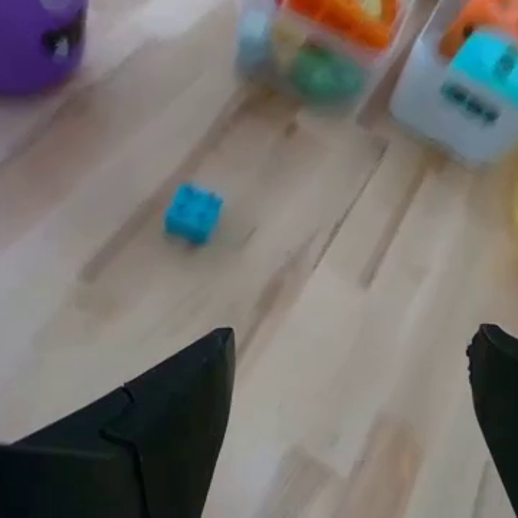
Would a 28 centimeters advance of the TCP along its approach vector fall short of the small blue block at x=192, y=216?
no

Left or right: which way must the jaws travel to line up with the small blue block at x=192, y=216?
left

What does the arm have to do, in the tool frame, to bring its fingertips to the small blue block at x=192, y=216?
left 9.2 centimeters / down 2.5 centimeters / forward 22.0 centimeters

